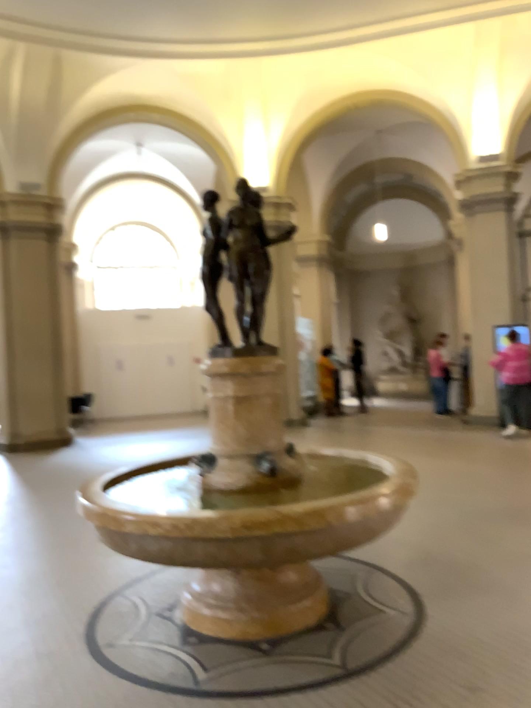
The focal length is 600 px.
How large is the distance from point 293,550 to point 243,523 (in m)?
0.27

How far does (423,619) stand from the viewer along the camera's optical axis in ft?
10.7

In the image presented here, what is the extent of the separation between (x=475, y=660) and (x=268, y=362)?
1.82m

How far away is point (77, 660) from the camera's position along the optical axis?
304 cm

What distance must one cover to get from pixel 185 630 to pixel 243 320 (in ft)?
5.79

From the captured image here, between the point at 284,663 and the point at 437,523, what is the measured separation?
2.35 m

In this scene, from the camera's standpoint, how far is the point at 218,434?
11.4 feet

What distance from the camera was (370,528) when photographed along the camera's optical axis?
284cm

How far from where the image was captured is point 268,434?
347cm

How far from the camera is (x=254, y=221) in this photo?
3.47m

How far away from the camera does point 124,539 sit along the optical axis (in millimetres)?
2906

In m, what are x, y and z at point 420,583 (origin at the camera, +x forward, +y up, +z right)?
(3.75, -1.45, 0.97)

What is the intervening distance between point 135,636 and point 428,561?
2.02 m

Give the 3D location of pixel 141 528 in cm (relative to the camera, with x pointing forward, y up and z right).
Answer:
(279, -82, -59)

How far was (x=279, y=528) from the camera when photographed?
2689 millimetres

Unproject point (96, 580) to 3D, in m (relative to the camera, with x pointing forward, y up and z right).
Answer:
(4.10, -1.57, -1.16)

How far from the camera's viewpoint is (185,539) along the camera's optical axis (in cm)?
271
